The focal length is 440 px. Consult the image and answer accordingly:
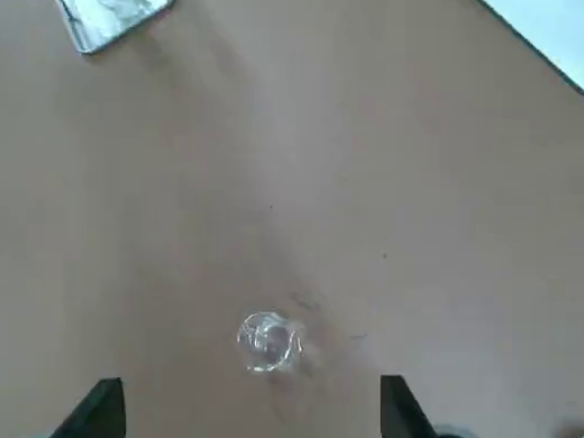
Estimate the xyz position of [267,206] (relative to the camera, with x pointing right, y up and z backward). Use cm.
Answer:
(-3.2, 1.7, -57.8)

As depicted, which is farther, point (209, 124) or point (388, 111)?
point (209, 124)

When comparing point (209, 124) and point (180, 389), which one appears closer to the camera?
point (180, 389)

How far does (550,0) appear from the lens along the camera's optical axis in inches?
23.55

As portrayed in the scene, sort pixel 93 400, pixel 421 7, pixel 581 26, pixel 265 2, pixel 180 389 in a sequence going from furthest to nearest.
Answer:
pixel 265 2, pixel 421 7, pixel 581 26, pixel 180 389, pixel 93 400

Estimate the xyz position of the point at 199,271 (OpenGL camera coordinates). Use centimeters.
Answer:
(-12.2, -6.9, -56.6)

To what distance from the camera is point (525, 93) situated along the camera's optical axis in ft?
1.821

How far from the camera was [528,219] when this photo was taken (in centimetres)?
49.7

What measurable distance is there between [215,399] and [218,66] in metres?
0.487

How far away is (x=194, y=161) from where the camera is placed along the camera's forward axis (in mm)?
630

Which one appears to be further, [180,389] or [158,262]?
[158,262]

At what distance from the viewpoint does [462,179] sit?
533 millimetres

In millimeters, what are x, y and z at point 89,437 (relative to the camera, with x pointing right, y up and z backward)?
(-53, -57, -110)

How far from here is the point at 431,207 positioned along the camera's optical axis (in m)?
0.529

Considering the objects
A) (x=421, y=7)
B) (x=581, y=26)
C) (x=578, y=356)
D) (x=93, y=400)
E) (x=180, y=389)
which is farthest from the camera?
(x=421, y=7)

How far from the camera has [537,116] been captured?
54.0 cm

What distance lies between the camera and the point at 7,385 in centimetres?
56.7

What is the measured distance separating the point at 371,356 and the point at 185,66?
0.522 m

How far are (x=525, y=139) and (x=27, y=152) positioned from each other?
0.748 meters

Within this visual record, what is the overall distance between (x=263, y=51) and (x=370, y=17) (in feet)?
0.547

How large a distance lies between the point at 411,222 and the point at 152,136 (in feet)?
1.331

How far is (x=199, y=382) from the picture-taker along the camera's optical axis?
51.4 centimetres

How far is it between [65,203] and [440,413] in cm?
58.7
